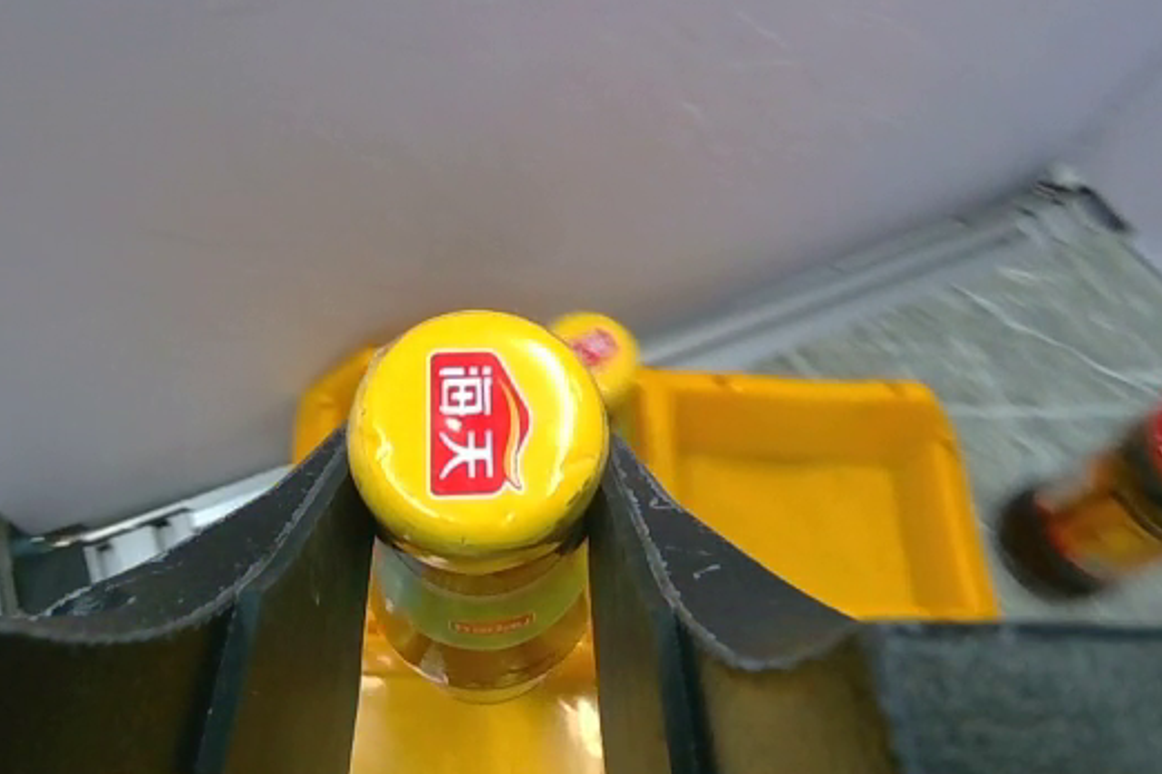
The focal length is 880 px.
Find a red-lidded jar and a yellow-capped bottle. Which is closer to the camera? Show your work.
Red-lidded jar: pixel (1156, 496), depth ≈ 37.1 cm
Yellow-capped bottle: pixel (476, 433), depth ≈ 11.1 cm
Comparison: 11.1 < 37.1
Closer: yellow-capped bottle
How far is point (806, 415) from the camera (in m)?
0.430
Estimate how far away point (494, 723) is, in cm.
40.0
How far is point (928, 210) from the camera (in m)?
0.585
